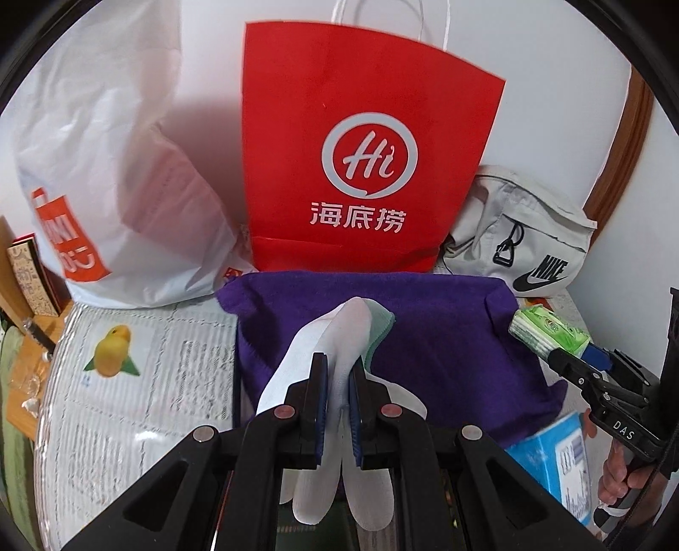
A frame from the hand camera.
From the lens, pixel x=388, y=157 is about 20.3 cm away.
The direct distance between pixel x=245, y=225 and pixel x=488, y=376 works out to 33.0 cm.
From the viewpoint of this photo, pixel x=245, y=225 is 27.9 cm away.
Seen from the camera, pixel x=264, y=418 lies at a depth of 7.4 cm.
Pixel x=241, y=284 appears at a camera distance of 24.1 cm.
Going straight from pixel x=388, y=157 to pixel x=314, y=183 covers 7.2 cm.
The distance from the camera to pixel x=314, y=183 comes out to 22.3 cm.
A string stretched from pixel x=264, y=418 to pixel x=480, y=358 would measure 27.7 cm.
